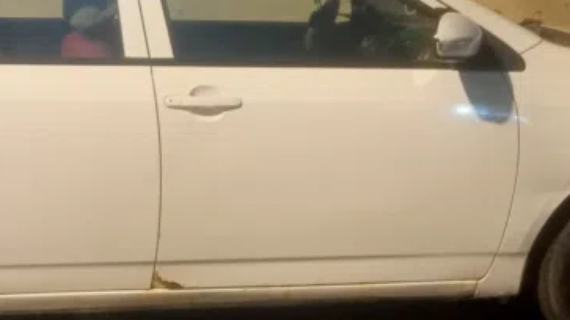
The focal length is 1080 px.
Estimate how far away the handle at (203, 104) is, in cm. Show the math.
Opposite edges: (164, 104), (242, 104)
Physical size ≈ 22.2 cm
Size in pixels = 242 − 164 = 78 px
Distance from the camera = focal length × physical size / size in pixels = 1080 × 22.2 / 78 = 307.4 cm
